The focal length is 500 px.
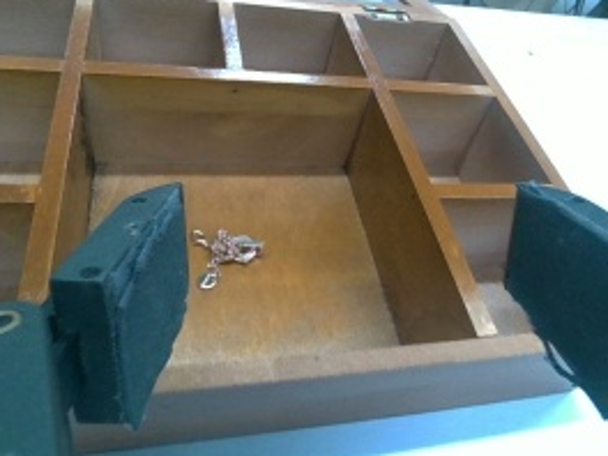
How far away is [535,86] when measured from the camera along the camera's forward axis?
352 millimetres

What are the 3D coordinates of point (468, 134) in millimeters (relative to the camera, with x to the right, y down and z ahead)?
(82, -47, 249)

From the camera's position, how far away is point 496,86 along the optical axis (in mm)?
239

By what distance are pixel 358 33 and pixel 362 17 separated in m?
0.019

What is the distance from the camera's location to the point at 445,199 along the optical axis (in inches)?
7.31

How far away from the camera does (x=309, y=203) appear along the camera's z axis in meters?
0.236

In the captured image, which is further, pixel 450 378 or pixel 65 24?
pixel 65 24

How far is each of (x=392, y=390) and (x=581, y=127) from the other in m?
0.261

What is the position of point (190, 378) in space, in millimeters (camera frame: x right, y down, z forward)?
(-28, 37, 125)

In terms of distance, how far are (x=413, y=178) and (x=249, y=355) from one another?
0.090 m

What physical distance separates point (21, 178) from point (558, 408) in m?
0.239

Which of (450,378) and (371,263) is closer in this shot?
(450,378)

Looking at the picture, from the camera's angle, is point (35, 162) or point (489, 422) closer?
point (489, 422)

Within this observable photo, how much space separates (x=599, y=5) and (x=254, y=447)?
5.141ft

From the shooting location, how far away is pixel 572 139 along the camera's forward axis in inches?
12.53

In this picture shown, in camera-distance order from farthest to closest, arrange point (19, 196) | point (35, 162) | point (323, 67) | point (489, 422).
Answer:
point (323, 67), point (35, 162), point (489, 422), point (19, 196)

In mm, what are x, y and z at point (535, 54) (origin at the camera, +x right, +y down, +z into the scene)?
(182, -137, 389)

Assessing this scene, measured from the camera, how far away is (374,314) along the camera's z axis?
205 mm

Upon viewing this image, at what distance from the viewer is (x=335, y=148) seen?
0.792 feet

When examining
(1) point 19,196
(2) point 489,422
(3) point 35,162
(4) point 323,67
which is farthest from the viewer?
(4) point 323,67

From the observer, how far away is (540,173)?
209 mm

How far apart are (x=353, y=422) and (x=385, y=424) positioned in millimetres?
12

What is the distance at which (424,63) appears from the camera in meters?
0.285
